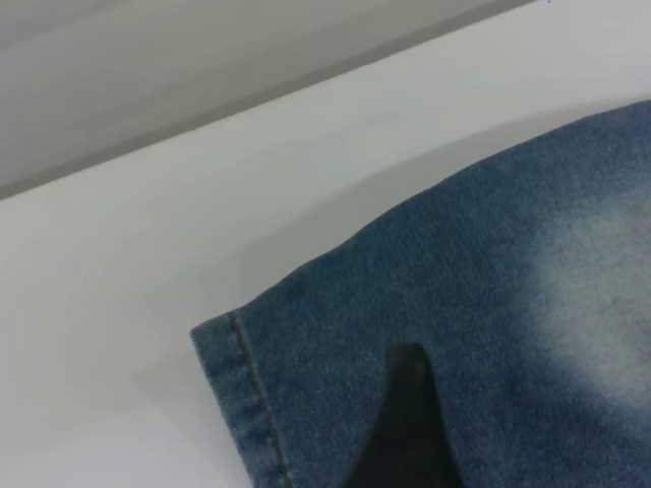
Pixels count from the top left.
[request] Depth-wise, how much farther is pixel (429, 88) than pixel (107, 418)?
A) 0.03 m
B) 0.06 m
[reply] B
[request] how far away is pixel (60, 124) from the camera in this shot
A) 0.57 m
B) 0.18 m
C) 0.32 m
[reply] C
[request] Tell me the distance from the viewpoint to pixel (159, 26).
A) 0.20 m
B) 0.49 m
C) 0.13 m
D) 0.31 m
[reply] D
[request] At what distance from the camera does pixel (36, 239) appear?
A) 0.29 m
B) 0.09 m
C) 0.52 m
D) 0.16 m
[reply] A
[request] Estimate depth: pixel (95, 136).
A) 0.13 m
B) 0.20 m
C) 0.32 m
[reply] C
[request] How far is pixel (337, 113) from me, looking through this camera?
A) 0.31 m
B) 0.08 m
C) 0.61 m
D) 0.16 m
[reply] A
